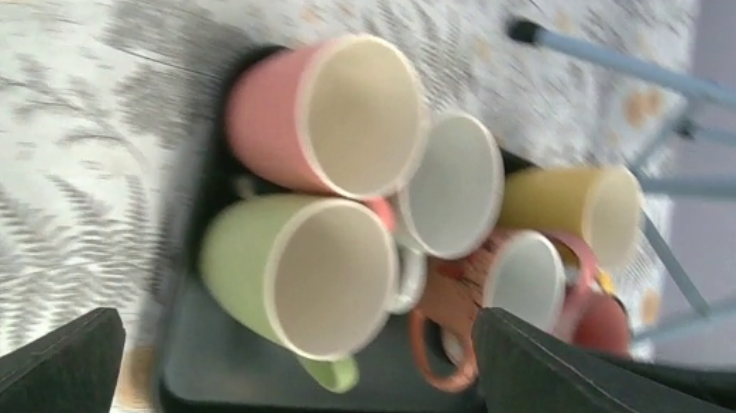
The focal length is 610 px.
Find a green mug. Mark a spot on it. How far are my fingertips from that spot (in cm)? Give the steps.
Where the fingertips would meet: pixel (301, 312), depth ≈ 14.9 cm
Green mug: pixel (260, 250), depth ≈ 29.3 cm
Forward = object depth − fingertip depth = 29.3 − 14.9 = 14.4 cm
Right of the fingertips ≈ -2.2 cm
Down from the fingertips ≈ -1.2 cm
Straight-line distance = √(forward² + right² + down²) = √(14.4² + (-2.2)² + (-1.2)²) = 14.6 cm
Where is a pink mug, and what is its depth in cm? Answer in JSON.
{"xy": [326, 116], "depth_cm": 37.5}
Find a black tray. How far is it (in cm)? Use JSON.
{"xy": [234, 388], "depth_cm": 39.7}
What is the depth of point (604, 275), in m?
0.468
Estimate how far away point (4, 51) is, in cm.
29.9
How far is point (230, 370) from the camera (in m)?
0.394
